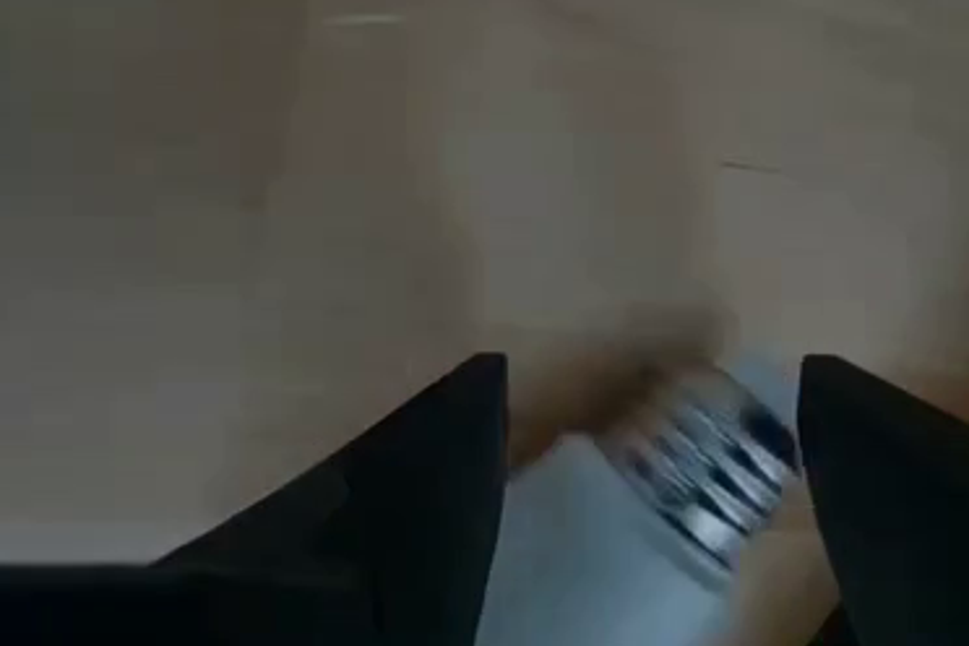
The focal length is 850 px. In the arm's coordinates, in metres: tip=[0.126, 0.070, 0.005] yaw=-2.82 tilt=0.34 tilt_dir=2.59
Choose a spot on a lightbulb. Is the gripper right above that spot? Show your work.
Lightbulb: pixel (636, 517)
Going straight down, the gripper lands at: (617, 271)
Gap right in the image ≈ -0.001 m
Gap up in the image ≈ -0.034 m
Image right, in the arm's axes = (cos(yaw), sin(yaw)) = (cos(-2.82), sin(-2.82)) = (-0.949, -0.316)
Image up, in the arm's axes = (-sin(yaw), cos(yaw)) = (0.316, -0.949)
Move = gap right × image right + gap up × image up = -0.001 × (-0.949, -0.316) + (-0.034) × (0.316, -0.949) = (-0.010, 0.033) m
New position = tip + move = (0.126, 0.070) + (-0.010, 0.033) = (0.116, 0.103) m
Distance to move = √((-0.010)² + 0.033²) = 0.034 m
Lined up (within 0.02 m)? 0.034 ≥ 0.02, so no
